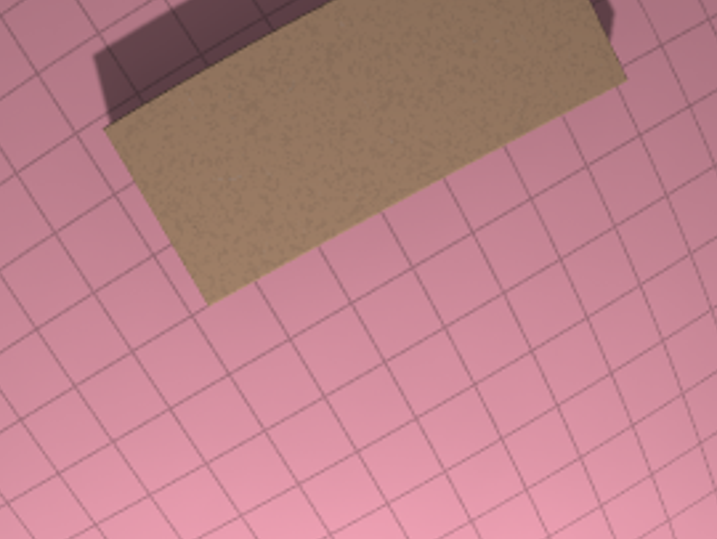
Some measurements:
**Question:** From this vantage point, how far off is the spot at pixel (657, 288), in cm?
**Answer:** Depth: 38.2 centimetres.

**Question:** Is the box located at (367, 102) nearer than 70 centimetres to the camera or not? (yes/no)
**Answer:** Yes

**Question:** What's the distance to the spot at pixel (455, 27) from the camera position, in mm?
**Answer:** Around 324 millimetres.

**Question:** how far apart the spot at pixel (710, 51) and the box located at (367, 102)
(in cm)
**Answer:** Around 17.3 centimetres.

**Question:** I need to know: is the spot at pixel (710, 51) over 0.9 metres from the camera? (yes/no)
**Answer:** No

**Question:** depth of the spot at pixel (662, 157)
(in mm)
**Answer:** Roughly 372 millimetres from the viewpoint.

